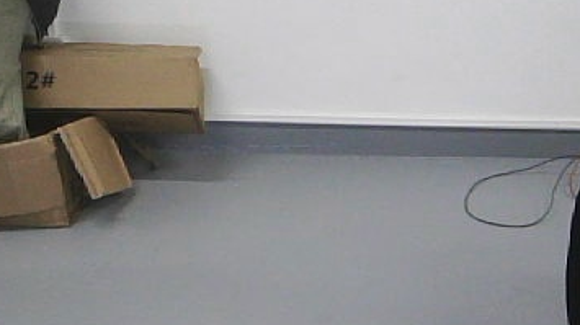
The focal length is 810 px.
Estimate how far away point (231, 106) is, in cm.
254.1
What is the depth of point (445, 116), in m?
2.542
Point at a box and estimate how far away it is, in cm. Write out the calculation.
Pixel: (138, 87)
Endpoints: (111, 129), (113, 44)
Span in the image = sqrt((113 - 111)^2 + (129 - 44)^2) = 85 px
True span: about 25.0 cm
Distance from the camera = focal length * true span / span in the image = 810 * 25.0 / 85 = 238.2 cm
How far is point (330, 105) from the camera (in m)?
2.531
